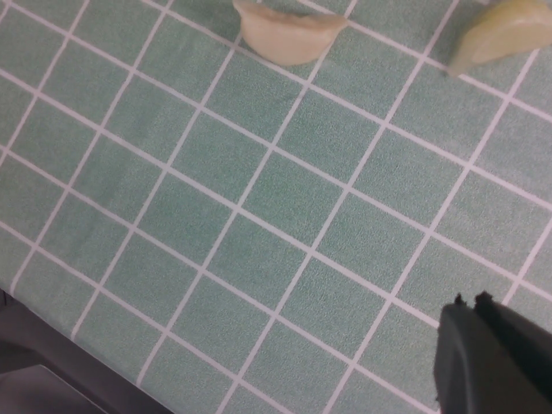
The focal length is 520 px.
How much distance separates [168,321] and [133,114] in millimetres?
124

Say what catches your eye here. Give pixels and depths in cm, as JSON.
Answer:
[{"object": "yellow-green dumpling", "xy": [506, 35], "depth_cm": 25.5}, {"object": "cream dumpling", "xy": [290, 38], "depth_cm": 27.5}]

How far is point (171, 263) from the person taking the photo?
299 millimetres

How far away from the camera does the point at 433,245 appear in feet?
0.90

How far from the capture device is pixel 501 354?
90 mm

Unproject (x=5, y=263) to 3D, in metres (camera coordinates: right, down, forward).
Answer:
(-0.166, 0.034, 0.317)

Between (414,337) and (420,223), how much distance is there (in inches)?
2.34

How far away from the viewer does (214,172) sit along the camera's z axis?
299mm

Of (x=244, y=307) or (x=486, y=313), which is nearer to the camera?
(x=486, y=313)

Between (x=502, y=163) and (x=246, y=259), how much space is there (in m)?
0.14

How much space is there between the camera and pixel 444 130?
0.28 meters

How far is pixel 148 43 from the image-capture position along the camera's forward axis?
31.3 centimetres

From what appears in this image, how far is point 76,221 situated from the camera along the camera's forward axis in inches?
12.25

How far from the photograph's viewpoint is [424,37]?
284 millimetres

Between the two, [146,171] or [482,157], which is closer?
[482,157]

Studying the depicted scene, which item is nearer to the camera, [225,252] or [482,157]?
[482,157]

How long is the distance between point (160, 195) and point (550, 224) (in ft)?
0.68

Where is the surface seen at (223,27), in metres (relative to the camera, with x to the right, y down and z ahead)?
(-0.031, -0.104, 0.305)
